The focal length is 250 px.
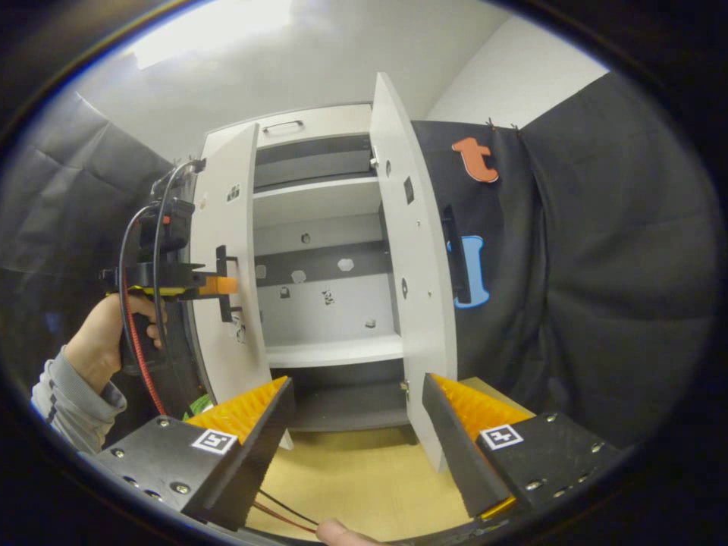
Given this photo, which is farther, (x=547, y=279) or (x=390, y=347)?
(x=547, y=279)

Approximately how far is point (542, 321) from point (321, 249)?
1054 millimetres

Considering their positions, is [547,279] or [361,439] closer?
[361,439]

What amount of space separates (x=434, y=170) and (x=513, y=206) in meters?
0.414

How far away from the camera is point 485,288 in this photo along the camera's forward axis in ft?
3.047

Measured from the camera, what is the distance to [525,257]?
901 millimetres

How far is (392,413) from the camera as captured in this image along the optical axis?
0.607 m

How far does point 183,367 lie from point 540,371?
1664mm

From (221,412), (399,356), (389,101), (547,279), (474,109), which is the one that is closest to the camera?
(221,412)

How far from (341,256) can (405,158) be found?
585mm

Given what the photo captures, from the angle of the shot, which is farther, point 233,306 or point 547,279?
point 547,279

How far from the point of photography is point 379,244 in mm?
887

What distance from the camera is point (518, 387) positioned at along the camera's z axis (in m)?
0.905

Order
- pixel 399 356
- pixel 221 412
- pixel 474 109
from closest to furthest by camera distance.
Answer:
1. pixel 221 412
2. pixel 399 356
3. pixel 474 109

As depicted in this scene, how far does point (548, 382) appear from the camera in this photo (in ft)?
2.738

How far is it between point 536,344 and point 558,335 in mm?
129

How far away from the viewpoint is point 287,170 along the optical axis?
747 millimetres

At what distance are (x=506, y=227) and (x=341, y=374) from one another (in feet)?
3.258

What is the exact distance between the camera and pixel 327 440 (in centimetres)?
58.5

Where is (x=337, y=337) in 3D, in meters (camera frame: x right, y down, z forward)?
(-0.098, 0.269, 0.855)

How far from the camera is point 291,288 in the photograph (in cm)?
86.1

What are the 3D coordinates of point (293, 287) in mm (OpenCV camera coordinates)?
(-257, 61, 861)

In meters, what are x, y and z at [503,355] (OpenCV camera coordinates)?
(0.637, 0.418, 0.916)
